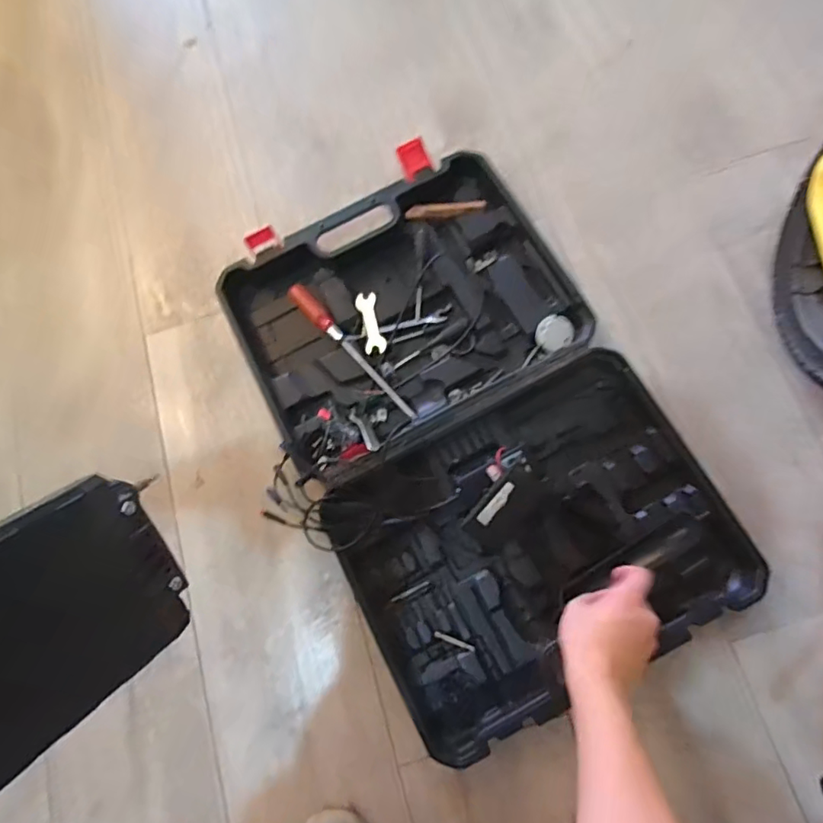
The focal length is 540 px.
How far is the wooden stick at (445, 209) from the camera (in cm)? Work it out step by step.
Opposite edges: (404, 213), (485, 207)
True span ≈ 11.2 cm
Span in pixels = sqrt((485 - 404)^2 + (213 - 207)^2) = 81 px
Distance from the camera = focal length * true span / span in pixels = 540 * 11.2 / 81 = 74.7 cm
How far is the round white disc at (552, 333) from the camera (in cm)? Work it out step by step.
Opposite edges: (534, 333), (574, 333)
True span ≈ 5.2 cm
Span in pixels = 574 - 534 = 40 px
Distance from the camera = focal length * true span / span in pixels = 540 * 5.2 / 40 = 70.2 cm
